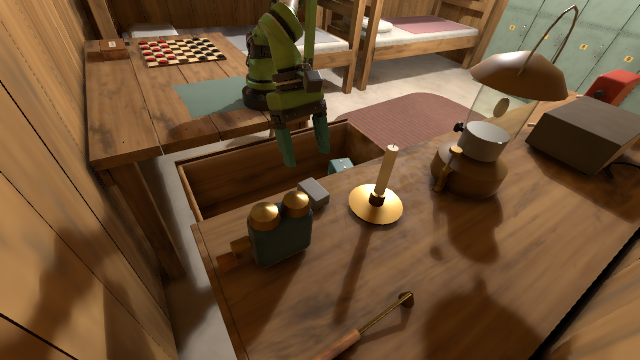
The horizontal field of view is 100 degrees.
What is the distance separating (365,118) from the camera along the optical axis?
8.477ft

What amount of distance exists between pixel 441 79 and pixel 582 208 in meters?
3.365

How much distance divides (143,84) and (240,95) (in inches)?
15.92

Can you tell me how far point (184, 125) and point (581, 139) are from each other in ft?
3.798

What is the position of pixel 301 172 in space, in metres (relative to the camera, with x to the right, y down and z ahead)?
(-0.061, -0.025, 0.903)

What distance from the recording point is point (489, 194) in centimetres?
61.5

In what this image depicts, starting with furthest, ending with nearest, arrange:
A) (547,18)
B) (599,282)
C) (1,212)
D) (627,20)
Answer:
(547,18) > (627,20) > (599,282) > (1,212)

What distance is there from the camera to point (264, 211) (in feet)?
1.268

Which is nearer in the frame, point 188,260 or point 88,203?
point 88,203

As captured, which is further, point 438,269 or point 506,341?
point 438,269

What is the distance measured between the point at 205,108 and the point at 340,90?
223.3 centimetres

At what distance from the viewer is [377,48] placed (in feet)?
9.161

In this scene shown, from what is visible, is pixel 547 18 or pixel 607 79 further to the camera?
pixel 547 18

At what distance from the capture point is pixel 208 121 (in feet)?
3.141

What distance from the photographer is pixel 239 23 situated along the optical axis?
2793 millimetres

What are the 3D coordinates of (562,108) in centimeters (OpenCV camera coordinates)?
(69.2, -20.4, 77.8)

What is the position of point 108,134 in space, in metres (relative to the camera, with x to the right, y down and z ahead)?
(-0.662, -0.142, 0.854)

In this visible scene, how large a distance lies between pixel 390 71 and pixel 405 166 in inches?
130.43

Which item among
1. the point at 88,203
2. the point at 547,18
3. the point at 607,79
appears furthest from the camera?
the point at 547,18

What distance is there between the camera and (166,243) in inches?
44.01

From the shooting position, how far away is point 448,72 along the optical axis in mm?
3771

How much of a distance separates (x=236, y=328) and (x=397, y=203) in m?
0.379

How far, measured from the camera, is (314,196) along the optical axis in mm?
546
